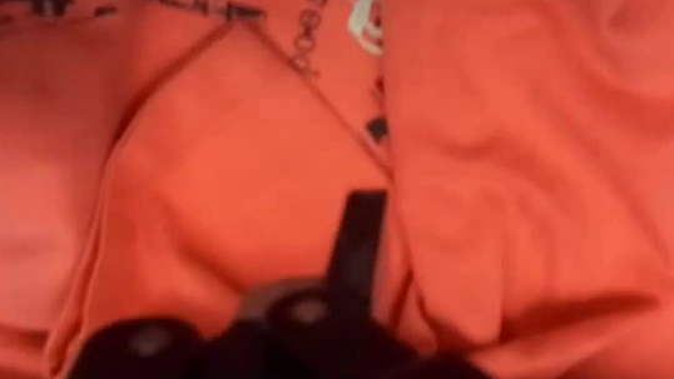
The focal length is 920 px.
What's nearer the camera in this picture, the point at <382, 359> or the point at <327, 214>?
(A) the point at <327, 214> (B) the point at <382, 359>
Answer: (B)
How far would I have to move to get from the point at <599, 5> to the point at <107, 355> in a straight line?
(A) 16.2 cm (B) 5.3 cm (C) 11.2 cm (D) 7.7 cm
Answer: (A)
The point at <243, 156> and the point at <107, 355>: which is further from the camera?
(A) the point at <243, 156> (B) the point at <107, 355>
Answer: (A)
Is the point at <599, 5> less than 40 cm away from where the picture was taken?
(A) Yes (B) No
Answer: (A)
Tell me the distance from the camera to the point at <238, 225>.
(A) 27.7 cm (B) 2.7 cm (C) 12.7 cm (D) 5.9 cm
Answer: (A)
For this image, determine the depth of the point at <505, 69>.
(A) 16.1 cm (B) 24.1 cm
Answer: (B)
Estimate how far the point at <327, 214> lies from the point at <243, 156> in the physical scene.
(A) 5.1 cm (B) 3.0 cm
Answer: (B)
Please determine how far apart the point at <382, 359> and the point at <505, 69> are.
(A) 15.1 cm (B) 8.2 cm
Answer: (A)
